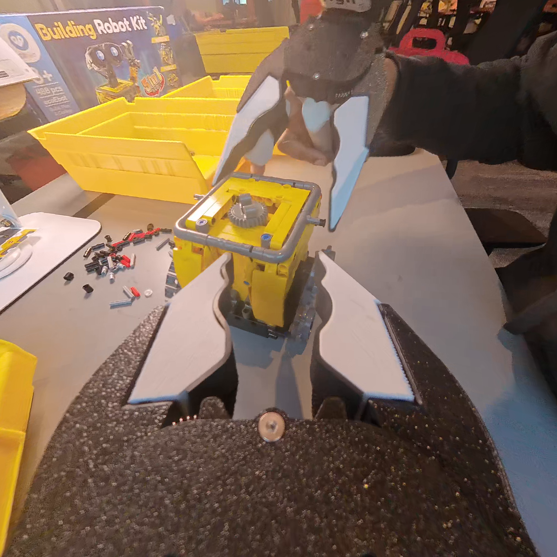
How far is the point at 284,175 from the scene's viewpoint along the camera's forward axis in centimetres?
44.4

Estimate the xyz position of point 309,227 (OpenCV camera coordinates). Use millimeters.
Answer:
(25, -42, 191)

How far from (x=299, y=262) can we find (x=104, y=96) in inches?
23.48

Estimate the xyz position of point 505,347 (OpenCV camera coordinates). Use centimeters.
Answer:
(20.3, 6.1, 20.9)

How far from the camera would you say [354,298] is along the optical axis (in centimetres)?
9.7

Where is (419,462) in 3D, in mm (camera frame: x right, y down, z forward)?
(28, 37, 47)

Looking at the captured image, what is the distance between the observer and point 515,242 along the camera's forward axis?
388mm

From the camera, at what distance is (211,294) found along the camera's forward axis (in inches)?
3.89

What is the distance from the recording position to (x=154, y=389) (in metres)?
0.06

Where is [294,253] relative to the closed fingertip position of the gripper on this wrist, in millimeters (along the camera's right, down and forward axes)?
(11, -3, 5)

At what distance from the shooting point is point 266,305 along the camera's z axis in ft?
0.57

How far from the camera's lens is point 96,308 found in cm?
26.1

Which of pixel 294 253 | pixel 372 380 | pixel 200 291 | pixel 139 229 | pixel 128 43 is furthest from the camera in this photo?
pixel 128 43

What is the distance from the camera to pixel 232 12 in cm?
86.4

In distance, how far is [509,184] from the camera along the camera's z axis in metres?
1.68

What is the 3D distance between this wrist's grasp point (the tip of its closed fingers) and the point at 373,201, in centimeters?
28.7

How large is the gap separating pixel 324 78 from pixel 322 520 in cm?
24.3

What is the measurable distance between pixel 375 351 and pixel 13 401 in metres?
0.24

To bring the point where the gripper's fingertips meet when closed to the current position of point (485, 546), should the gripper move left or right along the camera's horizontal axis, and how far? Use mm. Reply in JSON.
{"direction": "right", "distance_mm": 33}

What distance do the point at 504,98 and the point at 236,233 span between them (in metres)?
0.34

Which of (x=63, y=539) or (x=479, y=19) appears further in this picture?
(x=479, y=19)

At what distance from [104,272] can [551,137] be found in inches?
21.55

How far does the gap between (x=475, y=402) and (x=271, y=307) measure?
6.90 inches

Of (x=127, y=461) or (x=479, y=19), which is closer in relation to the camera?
(x=127, y=461)

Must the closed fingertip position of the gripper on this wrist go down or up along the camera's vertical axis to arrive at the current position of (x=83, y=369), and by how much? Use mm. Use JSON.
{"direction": "down", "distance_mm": 98}

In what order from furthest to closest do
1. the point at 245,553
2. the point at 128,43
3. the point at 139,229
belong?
the point at 128,43, the point at 139,229, the point at 245,553

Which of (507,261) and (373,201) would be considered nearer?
(373,201)
